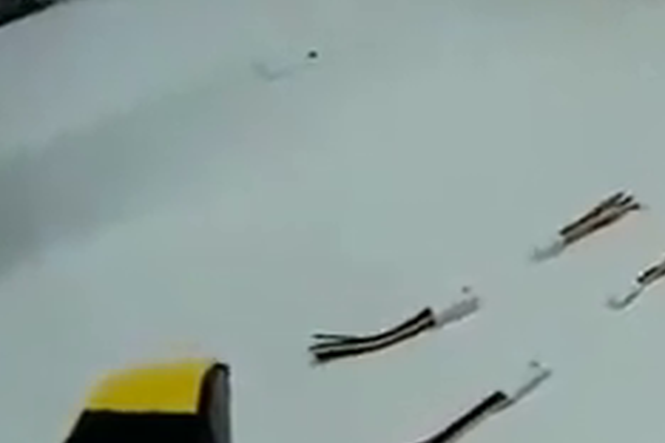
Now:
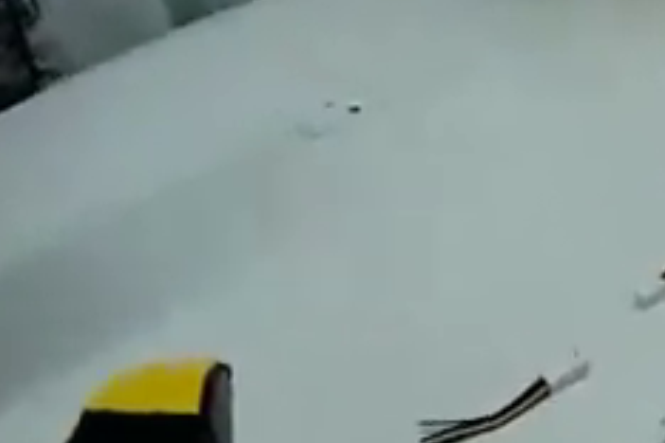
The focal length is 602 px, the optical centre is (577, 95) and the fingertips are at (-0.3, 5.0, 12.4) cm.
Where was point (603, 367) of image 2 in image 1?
[490, 308]
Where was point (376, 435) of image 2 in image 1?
[271, 341]
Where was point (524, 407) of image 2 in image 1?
[407, 333]
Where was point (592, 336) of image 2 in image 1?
[485, 278]
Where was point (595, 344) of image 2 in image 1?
[486, 285]
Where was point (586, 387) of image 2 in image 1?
[470, 323]
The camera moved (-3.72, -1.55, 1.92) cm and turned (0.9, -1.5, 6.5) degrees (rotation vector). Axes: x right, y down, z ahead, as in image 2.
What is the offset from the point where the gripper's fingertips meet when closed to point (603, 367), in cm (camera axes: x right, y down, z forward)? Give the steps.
In image 1: (490, 308)
Lens distortion: too large to triangulate
Depth ≈ 27.5 cm
Right of the camera ≈ 1.3 cm
Down from the camera ≈ 13.5 cm
From the fingertips = (right, down, depth) - fingertips = (1.3, 13.5, 27.5) - (-0.3, 5.0, 12.4) = (1.6, 8.5, 15.1) cm
Between the fingers? no
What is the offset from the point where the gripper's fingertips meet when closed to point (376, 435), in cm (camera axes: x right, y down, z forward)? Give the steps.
In image 1: (271, 341)
Lens distortion: too large to triangulate
Depth ≈ 24.2 cm
Right of the camera ≈ -9.6 cm
Down from the camera ≈ 16.3 cm
From the fingertips = (right, down, depth) - fingertips = (-9.6, 16.3, 24.2) - (-0.3, 5.0, 12.4) = (-9.3, 11.3, 11.8) cm
Between the fingers? no
